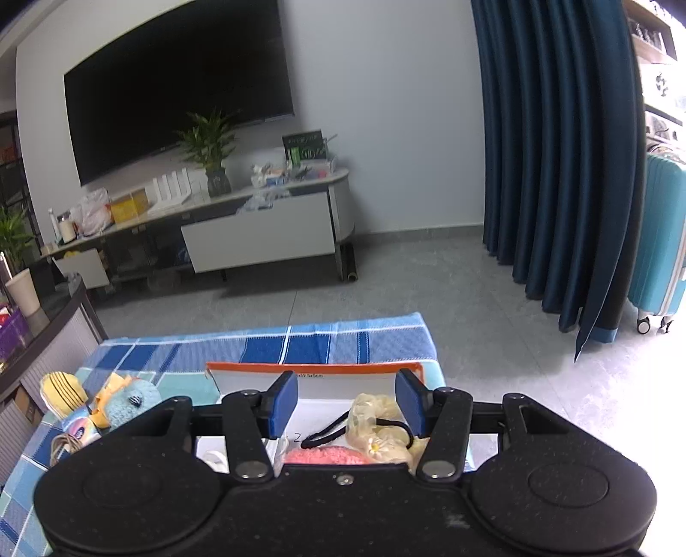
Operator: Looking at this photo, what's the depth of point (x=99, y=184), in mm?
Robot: Point (x=99, y=184) sits about 1321 millimetres away.
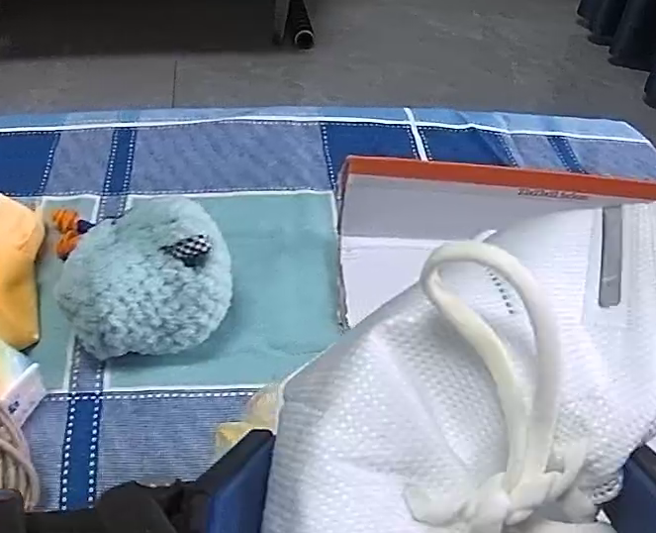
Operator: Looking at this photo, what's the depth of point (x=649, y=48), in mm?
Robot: Point (x=649, y=48) sits about 1347 millimetres away.
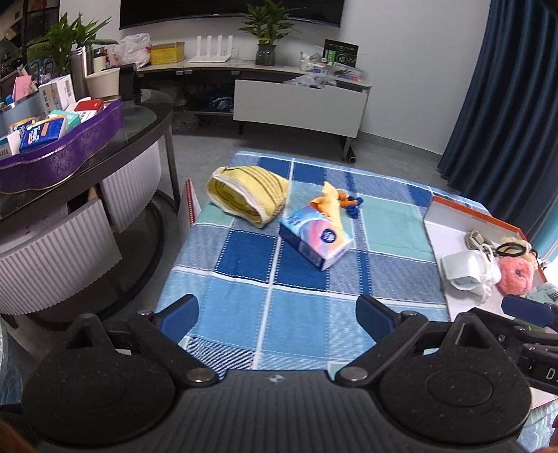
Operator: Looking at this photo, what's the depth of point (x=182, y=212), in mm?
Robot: Point (x=182, y=212) sits about 801 millimetres away.
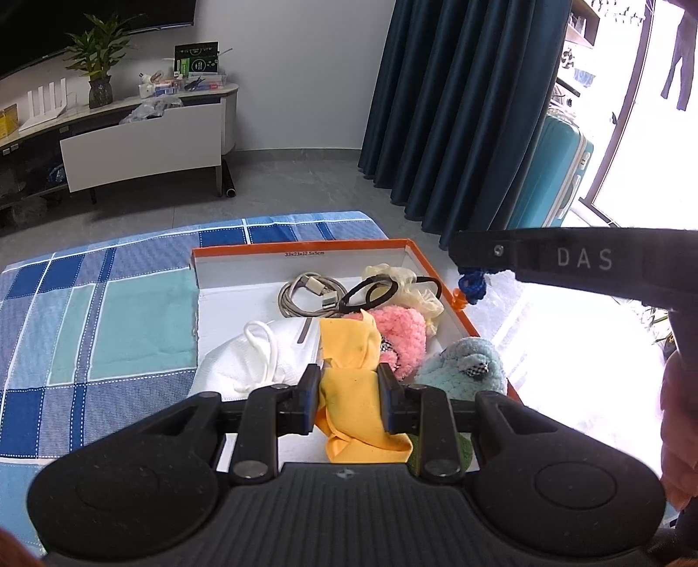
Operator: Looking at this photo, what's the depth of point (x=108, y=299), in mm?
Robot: Point (x=108, y=299) sits about 261 millimetres away.
